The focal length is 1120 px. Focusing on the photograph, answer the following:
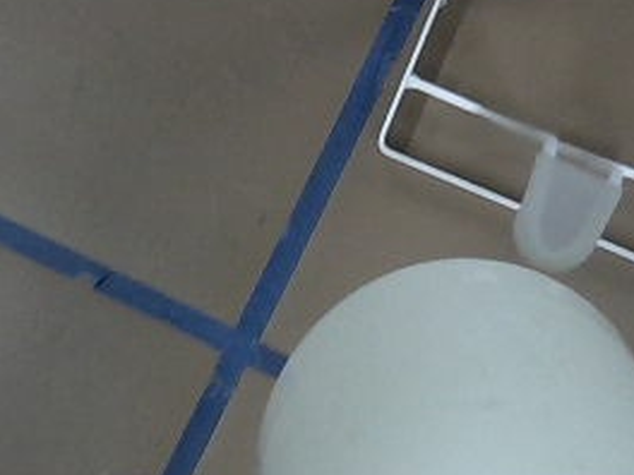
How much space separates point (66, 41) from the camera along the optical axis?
406 mm

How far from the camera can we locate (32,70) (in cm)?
40.8

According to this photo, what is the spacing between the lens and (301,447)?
167 mm

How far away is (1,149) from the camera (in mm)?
411

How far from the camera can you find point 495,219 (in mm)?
399

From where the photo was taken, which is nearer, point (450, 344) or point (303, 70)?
point (450, 344)

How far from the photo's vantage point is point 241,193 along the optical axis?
406 millimetres

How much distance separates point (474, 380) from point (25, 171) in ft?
0.951

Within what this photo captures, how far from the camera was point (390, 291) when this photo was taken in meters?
0.187

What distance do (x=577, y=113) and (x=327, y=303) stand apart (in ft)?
0.372

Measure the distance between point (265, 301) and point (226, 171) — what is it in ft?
0.160

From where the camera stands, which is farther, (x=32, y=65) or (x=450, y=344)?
(x=32, y=65)

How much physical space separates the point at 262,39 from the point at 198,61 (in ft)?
0.080

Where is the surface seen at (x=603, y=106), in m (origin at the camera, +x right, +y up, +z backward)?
(0.103, 0.047, -0.395)

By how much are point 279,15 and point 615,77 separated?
122 millimetres

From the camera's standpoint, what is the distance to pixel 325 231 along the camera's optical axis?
0.405 m

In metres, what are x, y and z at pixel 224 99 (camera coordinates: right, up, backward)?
(-0.032, 0.049, -0.404)

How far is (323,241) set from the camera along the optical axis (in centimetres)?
40.5

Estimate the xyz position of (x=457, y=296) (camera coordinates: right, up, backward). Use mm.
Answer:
(23, -10, -179)

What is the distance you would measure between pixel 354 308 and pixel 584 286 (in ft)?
0.758
